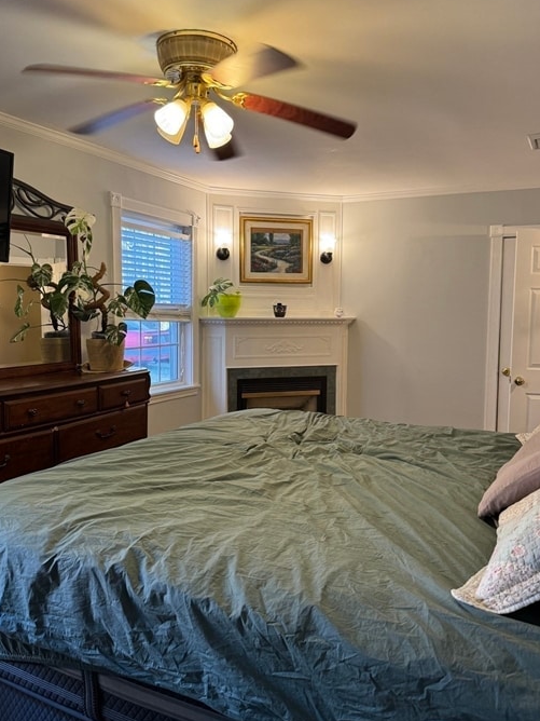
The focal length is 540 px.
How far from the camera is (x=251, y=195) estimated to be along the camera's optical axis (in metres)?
4.97

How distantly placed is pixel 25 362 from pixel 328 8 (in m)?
2.57

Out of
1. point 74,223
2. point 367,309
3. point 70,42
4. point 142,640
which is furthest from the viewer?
point 367,309

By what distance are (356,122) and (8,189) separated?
77.8 inches

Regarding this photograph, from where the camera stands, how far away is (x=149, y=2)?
1.88m

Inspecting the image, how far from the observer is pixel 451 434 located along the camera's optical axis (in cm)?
249

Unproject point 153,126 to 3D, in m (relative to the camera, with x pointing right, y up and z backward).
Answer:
(-0.70, 1.41, -3.21)

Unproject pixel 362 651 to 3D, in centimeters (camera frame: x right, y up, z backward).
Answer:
(17, -55, -102)

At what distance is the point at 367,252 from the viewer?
5.09 m

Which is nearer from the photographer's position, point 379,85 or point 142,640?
point 142,640

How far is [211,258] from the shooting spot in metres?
4.93

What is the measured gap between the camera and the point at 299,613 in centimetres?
109

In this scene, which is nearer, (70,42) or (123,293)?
(70,42)

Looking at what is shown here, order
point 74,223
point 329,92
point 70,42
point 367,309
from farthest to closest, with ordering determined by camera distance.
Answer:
point 367,309 > point 74,223 > point 329,92 > point 70,42

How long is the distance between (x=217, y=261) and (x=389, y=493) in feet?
11.8

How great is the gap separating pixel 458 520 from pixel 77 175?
10.7 ft

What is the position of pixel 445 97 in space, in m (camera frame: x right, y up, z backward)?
(0.90, 1.34, -2.69)

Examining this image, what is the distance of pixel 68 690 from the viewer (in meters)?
1.42

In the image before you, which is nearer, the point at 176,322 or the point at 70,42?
the point at 70,42

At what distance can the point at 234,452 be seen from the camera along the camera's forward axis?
2152 mm

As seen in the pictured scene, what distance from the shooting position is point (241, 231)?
498 centimetres

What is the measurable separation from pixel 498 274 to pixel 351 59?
9.48 ft

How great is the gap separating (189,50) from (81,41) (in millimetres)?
468
